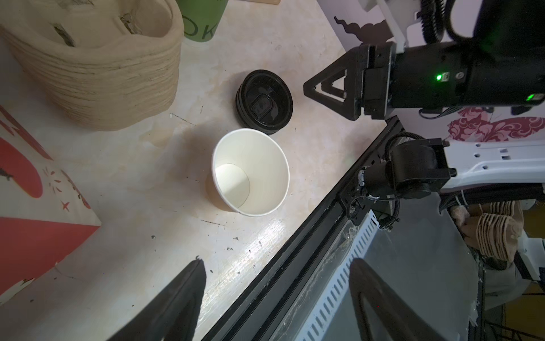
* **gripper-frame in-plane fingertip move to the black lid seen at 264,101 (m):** left 0.018, up 0.030
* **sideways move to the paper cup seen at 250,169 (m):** left 0.034
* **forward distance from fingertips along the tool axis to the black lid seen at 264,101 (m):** 0.274
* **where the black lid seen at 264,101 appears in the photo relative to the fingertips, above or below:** above
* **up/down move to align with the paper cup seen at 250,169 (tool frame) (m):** down 0.043
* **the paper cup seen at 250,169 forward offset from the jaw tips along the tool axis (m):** 0.178
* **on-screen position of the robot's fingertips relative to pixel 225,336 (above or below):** above
